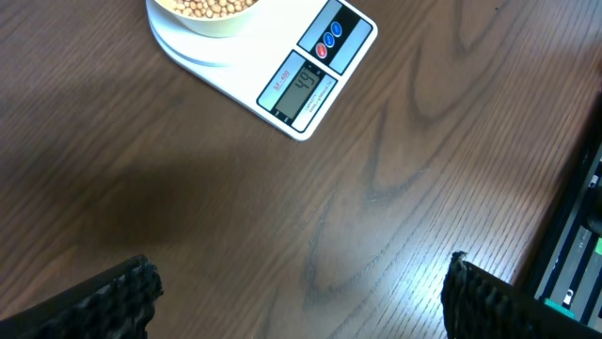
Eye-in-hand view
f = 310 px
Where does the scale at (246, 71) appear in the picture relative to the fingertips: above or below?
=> above
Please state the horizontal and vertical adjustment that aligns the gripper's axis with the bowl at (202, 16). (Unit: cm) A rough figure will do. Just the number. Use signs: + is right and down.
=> (-8, -8)
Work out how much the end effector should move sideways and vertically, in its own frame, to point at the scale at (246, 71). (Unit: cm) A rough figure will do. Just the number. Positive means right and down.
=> (-5, -3)
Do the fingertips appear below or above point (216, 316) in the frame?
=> above
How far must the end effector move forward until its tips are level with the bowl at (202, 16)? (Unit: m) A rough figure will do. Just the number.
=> 0.21
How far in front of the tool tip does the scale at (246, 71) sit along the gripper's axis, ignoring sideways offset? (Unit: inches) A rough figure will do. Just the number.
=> 9
